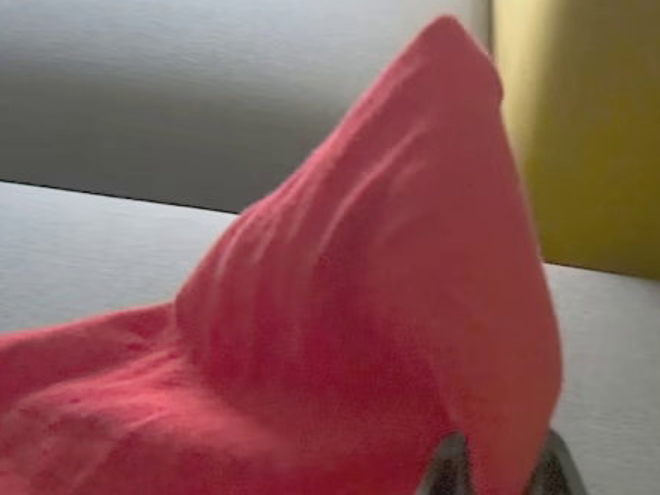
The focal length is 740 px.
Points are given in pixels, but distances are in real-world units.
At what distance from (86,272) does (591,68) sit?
309mm

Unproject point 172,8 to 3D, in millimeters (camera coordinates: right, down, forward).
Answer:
(-121, -190, 683)

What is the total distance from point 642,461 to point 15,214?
0.31m

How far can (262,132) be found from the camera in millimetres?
556

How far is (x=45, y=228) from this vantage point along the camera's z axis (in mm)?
380

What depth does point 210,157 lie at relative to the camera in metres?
0.55

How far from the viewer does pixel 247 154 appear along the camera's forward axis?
0.55m

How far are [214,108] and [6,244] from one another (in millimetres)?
233

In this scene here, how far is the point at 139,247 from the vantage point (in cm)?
36.9

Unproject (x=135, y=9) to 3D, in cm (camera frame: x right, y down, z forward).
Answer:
(-14.8, -18.4, 67.2)

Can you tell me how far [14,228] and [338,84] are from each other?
29.8 centimetres

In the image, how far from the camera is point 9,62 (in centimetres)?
58.9

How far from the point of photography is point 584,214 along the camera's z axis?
0.49 meters

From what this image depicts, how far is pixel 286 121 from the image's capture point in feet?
1.84

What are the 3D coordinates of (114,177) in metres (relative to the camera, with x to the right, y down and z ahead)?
(-0.141, -0.044, 0.555)

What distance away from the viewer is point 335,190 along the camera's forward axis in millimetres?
120
